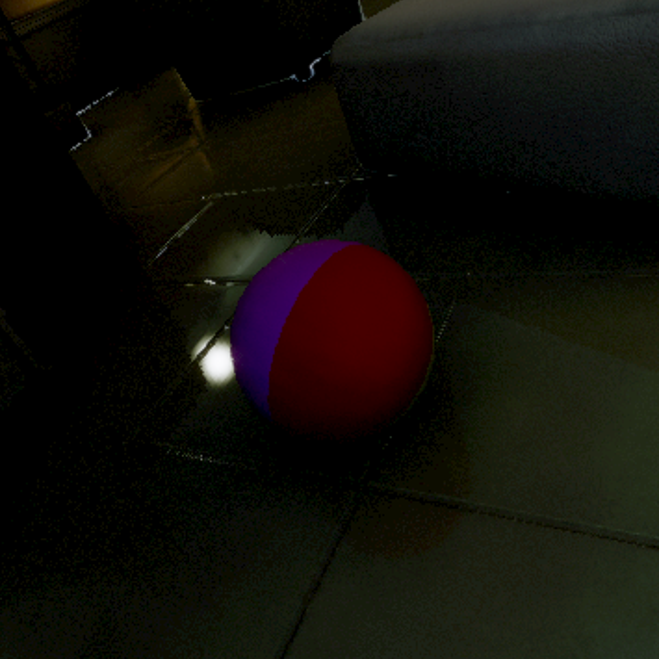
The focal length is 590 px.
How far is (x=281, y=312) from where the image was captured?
75cm

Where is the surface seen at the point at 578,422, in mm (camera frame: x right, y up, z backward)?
(334, -127, -801)

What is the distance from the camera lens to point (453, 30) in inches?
45.4

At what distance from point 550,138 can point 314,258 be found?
0.58 metres

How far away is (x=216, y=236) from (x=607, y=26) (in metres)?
1.14

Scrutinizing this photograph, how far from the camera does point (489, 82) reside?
1.13 meters

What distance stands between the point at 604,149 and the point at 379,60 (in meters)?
0.55

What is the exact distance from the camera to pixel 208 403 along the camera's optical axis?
112 centimetres

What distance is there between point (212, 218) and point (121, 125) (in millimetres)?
2186

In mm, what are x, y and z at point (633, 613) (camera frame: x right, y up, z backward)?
(307, -288, -595)

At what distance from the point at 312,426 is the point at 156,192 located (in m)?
1.79

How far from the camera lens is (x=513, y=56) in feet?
3.46

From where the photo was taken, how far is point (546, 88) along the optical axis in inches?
40.9

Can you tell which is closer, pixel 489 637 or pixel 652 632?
pixel 652 632

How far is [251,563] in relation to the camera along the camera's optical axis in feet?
2.62

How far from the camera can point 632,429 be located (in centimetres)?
76

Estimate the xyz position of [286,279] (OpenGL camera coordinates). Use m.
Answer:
(-0.06, 0.06, -0.77)

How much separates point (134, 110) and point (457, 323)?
3.52 metres

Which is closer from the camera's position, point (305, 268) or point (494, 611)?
point (494, 611)

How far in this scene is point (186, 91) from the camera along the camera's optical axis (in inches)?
149

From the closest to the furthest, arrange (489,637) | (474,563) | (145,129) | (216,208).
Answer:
(489,637)
(474,563)
(216,208)
(145,129)

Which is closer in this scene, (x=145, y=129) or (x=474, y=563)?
(x=474, y=563)

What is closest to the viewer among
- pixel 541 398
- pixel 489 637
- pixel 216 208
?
pixel 489 637
